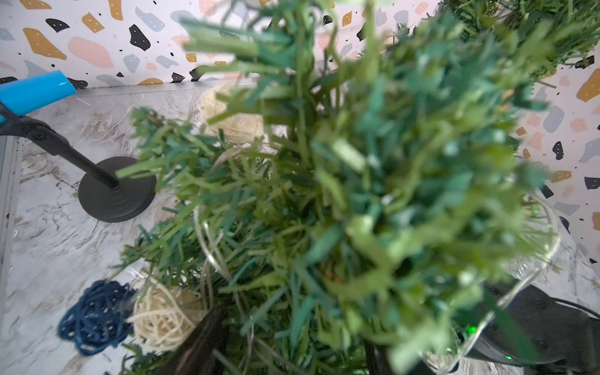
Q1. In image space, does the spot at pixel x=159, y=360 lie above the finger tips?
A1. no

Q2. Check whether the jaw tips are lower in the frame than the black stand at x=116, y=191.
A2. yes

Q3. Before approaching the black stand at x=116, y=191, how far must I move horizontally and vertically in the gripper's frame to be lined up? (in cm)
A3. 30.5 centimeters to the left / 6.8 centimeters down

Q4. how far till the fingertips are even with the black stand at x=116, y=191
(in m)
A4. 0.258 meters

